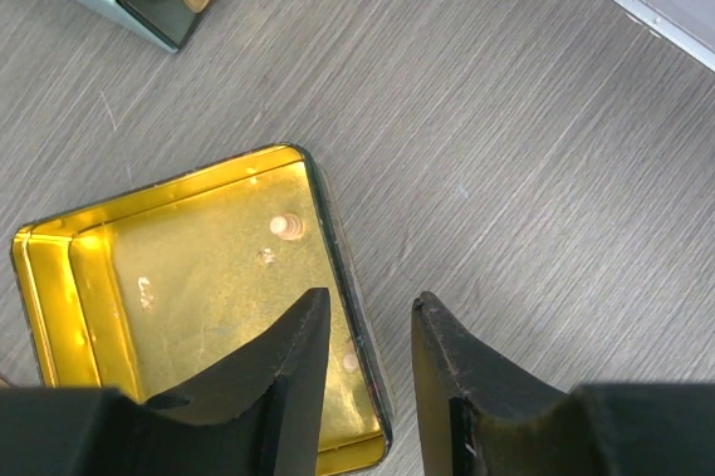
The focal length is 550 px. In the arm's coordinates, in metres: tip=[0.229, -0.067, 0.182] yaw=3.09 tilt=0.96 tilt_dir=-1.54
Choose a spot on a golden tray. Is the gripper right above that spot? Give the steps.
Golden tray: at (163, 271)
Spot straight below the gripper: (406, 291)
Error right in the image: about -0.147 m
Error up in the image: about 0.011 m
Image right, in the arm's axes = (cos(yaw), sin(yaw)) = (cos(3.09), sin(3.09)) = (-0.999, 0.052)
Image up, in the arm's axes = (-sin(yaw), cos(yaw)) = (-0.052, -0.999)
Move = error right * image right + error up * image up = -0.147 * (-0.999, 0.052) + 0.011 * (-0.052, -0.999) = (0.146, -0.019) m
Target = tip + move = (0.229, -0.067) + (0.146, -0.019) = (0.375, -0.086) m
Length of the move = sqrt(0.146^2 + (-0.019)^2) = 0.147 m
Lined up (within 0.02 m)? 0.147 >= 0.02, so no
